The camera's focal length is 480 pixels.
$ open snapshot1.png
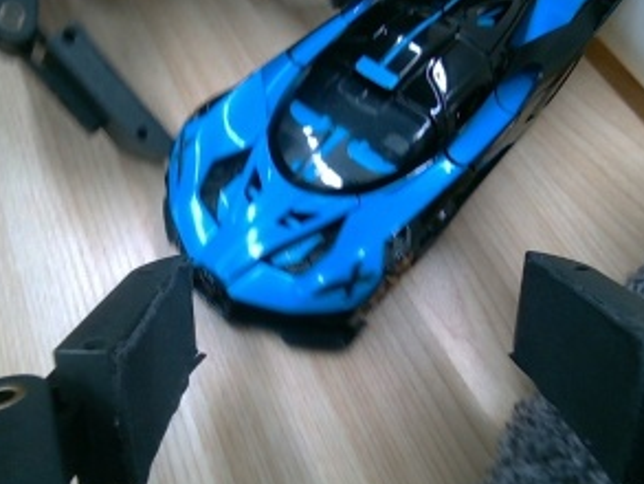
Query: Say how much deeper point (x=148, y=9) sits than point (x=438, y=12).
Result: Roughly 5.1 centimeters.
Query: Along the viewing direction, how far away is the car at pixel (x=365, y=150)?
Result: Estimated at 11.9 centimeters.
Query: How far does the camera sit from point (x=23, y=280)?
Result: 12.9 centimeters.
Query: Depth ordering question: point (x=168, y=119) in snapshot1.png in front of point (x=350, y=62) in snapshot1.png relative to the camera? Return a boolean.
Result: False
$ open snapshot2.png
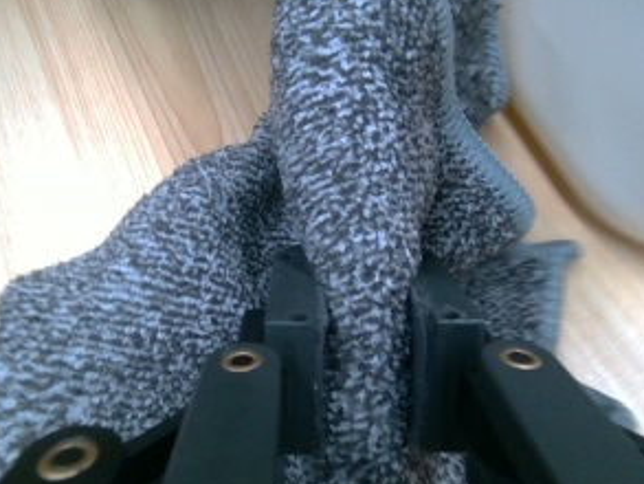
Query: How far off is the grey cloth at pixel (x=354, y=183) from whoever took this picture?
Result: Approximately 8.2 centimeters.
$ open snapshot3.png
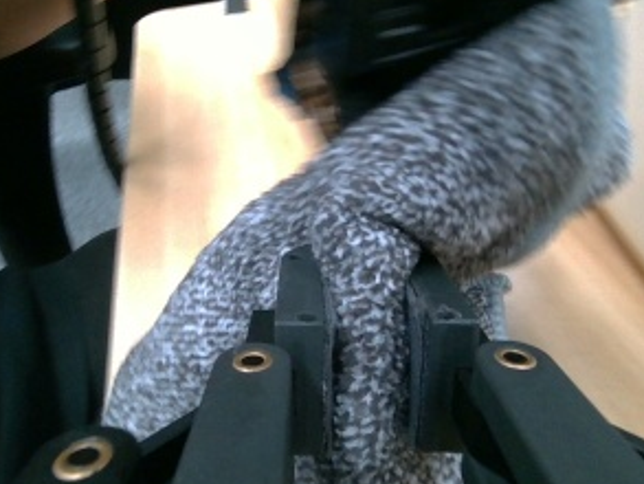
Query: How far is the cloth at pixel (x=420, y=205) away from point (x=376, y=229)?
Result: Looks like 0.9 centimeters.
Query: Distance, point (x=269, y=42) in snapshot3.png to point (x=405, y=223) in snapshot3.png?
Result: approx 33.7 centimeters
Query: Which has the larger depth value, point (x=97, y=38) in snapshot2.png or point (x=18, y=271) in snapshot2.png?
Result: Looks like point (x=97, y=38) in snapshot2.png.
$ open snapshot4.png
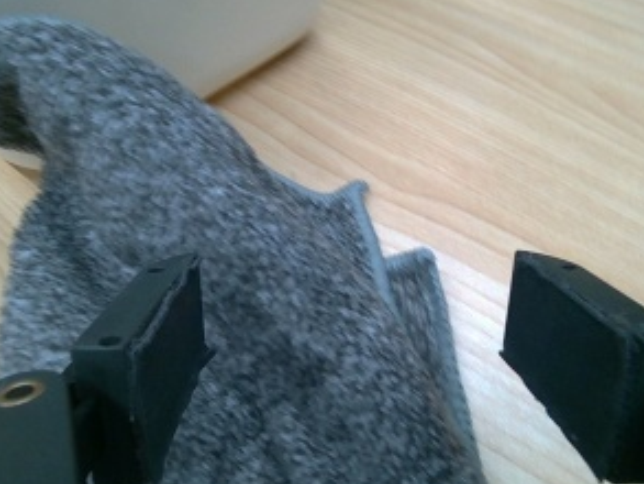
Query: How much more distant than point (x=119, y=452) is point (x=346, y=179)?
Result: Something like 12.9 centimeters.
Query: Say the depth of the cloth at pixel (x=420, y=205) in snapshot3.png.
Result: Its depth is about 8.2 centimeters.
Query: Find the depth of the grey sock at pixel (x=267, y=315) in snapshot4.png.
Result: I'd estimate 12.4 centimeters.
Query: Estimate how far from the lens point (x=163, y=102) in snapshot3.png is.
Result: Maybe 32.2 centimeters.
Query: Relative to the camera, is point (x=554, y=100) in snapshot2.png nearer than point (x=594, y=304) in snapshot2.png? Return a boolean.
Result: False
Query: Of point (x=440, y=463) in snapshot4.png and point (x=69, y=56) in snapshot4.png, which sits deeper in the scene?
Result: Point (x=69, y=56) in snapshot4.png is the farther one.
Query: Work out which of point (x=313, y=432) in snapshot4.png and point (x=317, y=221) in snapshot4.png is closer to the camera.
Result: It's point (x=313, y=432) in snapshot4.png.
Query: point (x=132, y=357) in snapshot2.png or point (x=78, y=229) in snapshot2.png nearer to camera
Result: Point (x=132, y=357) in snapshot2.png, it seems.
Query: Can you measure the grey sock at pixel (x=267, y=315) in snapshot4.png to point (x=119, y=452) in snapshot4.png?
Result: They're about 6.0 centimeters apart.
